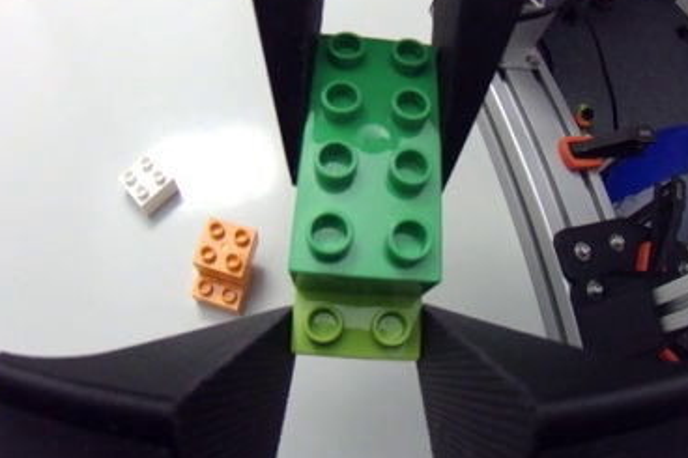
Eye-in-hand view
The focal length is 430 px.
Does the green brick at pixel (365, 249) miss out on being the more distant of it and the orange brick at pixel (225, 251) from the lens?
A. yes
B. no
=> A
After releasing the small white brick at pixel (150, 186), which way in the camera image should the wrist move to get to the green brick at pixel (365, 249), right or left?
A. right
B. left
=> A
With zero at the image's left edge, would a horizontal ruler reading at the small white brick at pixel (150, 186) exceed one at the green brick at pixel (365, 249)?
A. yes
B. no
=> B
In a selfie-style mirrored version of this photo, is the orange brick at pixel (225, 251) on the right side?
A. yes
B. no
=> A
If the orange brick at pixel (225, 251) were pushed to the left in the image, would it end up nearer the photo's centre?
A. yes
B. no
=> B
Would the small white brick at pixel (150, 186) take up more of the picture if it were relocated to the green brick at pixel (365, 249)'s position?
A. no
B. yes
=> B
